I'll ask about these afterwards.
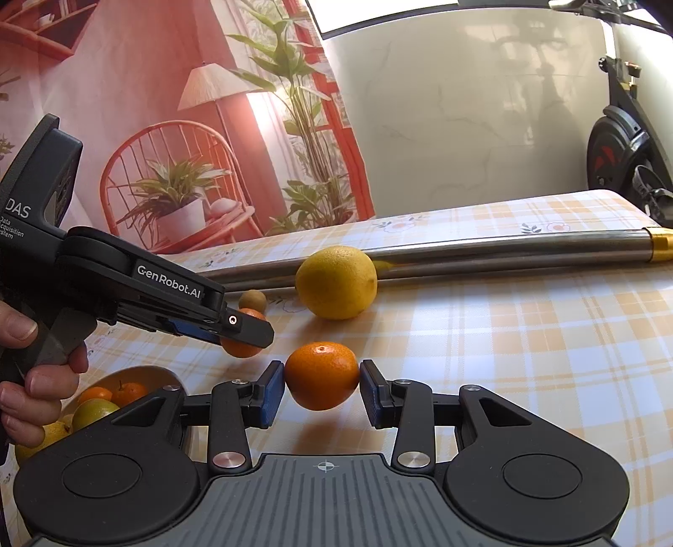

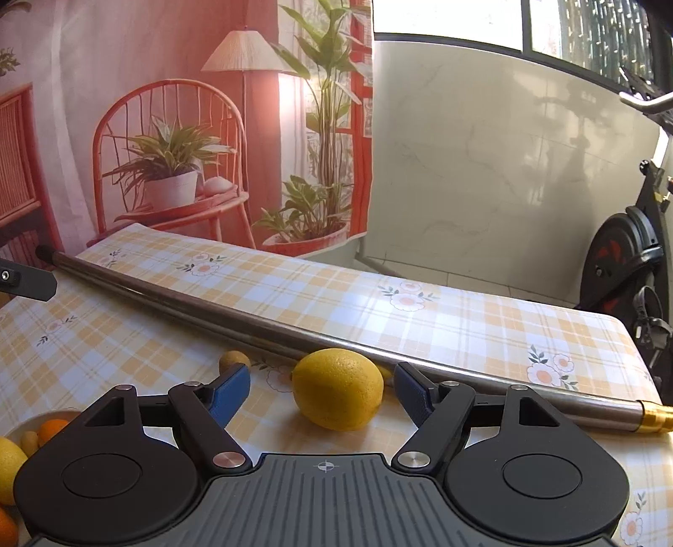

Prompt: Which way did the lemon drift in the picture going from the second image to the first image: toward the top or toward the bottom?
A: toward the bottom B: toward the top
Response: B

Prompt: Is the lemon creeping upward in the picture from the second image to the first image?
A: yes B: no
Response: A

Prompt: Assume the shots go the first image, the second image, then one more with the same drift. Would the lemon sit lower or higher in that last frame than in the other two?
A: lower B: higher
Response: A

